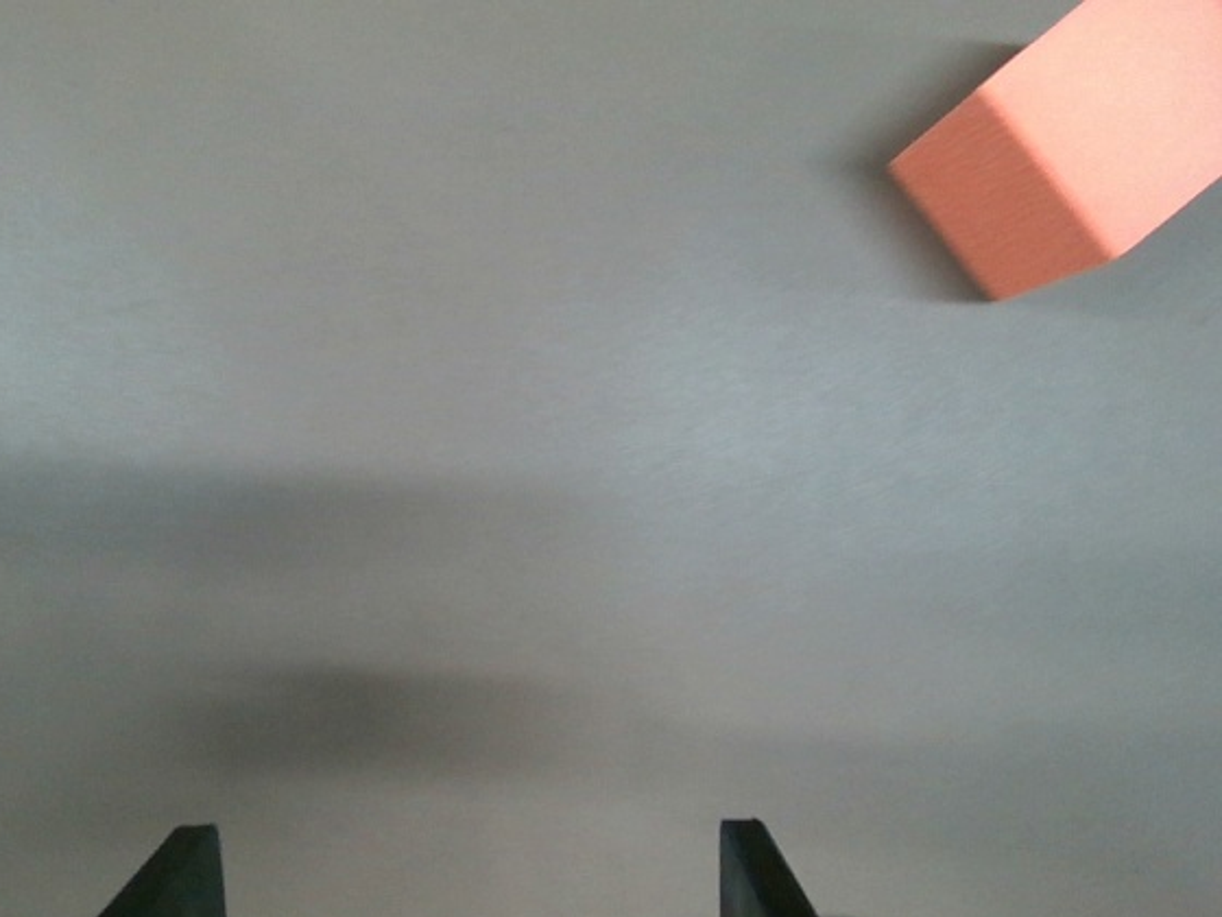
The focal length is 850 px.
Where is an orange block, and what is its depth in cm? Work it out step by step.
Location: (1070, 153)
Edge pixels: (1023, 48), (1162, 224)
Span in the image = √((1162 - 1023)² + (224 - 48)²) = 224 px
True span ≈ 6.0 cm
Distance = focal length × true span / span in the image = 850 × 6.0 / 224 = 22.8 cm
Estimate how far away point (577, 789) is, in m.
0.298
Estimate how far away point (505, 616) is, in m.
0.294
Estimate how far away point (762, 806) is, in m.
0.297
